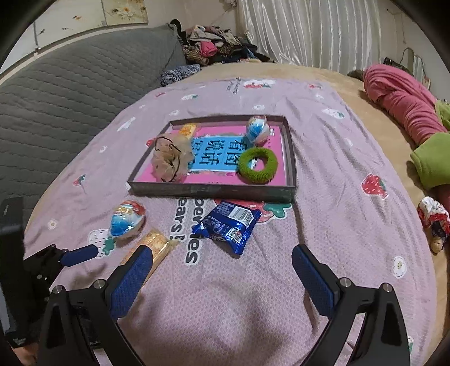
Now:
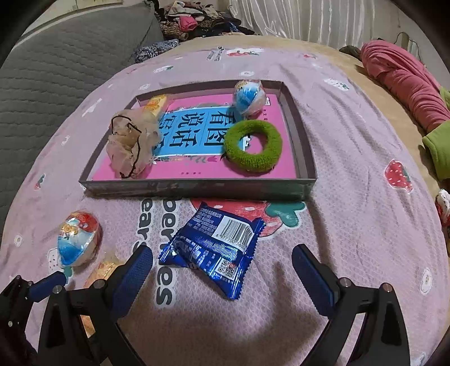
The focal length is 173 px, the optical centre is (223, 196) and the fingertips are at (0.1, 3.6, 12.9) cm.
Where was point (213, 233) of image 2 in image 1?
[228, 215]
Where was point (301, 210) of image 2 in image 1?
[288, 208]
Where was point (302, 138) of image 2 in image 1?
[292, 160]
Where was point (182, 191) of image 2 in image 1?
[208, 193]
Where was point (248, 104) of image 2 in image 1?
[256, 136]
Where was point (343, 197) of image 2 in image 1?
[319, 200]
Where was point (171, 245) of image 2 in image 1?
[200, 223]
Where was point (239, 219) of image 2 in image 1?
[245, 208]
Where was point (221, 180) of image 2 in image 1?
[235, 185]
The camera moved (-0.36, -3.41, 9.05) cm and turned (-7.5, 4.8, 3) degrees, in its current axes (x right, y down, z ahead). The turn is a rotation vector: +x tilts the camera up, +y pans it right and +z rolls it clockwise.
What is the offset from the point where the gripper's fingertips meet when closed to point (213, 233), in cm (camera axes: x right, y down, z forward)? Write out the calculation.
Same point in image 1: (228, 215)
Lens distortion: small
With the camera's turn undone = (228, 215) rotated by (7.5, -4.8, -3) degrees = (214, 192)
Shift in y = 192 - 233 = -41 px
Pixels from centre = 192 - 196 = -4 px
Depth = (focal length * move down - pixels from centre * move ahead) / shift = (173 * (-3.41) - (-4) * 9.05) / (-41) = (-589.93 - (-36.2)) / (-41) = -553.73 / (-41) = 13.5 cm
Right of the camera = (x - centre x) * depth / focal length = (213 - 223) * 13.5 / 173 = -0.8 cm
Down from the camera = (y - centre y) * depth / focal length = (233 - 196) * 13.5 / 173 = 2.9 cm
Offset = (right, down, depth) - fingertips = (-0.8, 2.9, 13.5) - (0.1, 3.6, 12.9) = (-0.9, -0.7, 0.6) cm
If I closed now, would that point be between the fingertips? maybe
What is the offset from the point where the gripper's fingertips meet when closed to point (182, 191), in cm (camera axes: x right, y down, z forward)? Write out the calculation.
Same point in image 1: (208, 193)
Lens distortion: small
With the camera's turn undone = (208, 193) rotated by (7.5, -4.8, -3) degrees = (192, 171)
Shift in y = 171 - 191 = -20 px
Pixels from centre = 171 - 196 = -25 px
Depth = (focal length * move down - pixels from centre * move ahead) / shift = (173 * (-3.41) - (-25) * 9.05) / (-20) = (-589.93 - (-226.25)) / (-20) = -363.68 / (-20) = 18.2 cm
Right of the camera = (x - centre x) * depth / focal length = (182 - 223) * 18.2 / 173 = -4.3 cm
Down from the camera = (y - centre y) * depth / focal length = (191 - 196) * 18.2 / 173 = -0.5 cm
Offset = (right, down, depth) - fingertips = (-4.3, -0.5, 18.2) - (0.1, 3.6, 12.9) = (-4.4, -4.1, 5.3) cm
If I closed now, would that point be between the fingertips? no
